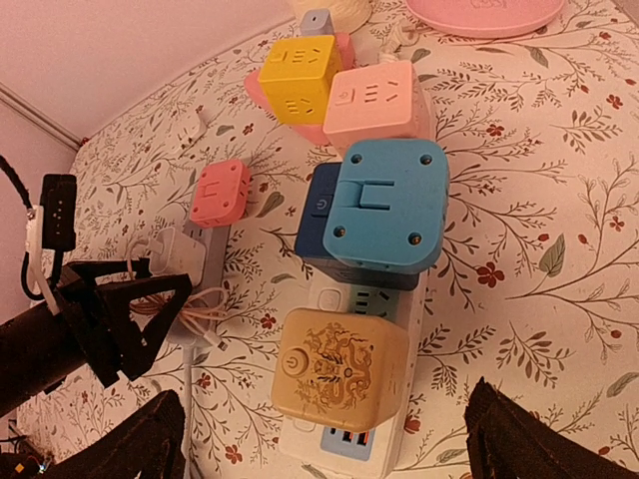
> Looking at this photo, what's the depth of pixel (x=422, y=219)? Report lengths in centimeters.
14.3
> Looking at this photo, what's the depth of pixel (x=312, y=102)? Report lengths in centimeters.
27.3
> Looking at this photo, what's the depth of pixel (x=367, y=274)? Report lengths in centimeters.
18.7
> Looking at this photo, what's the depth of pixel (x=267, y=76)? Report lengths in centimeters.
25.8
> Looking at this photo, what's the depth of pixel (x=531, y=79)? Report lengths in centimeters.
25.5
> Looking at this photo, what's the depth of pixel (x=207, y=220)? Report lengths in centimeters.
30.0
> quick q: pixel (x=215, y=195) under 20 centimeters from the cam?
No.
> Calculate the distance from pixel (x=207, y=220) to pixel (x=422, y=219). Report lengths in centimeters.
21.6
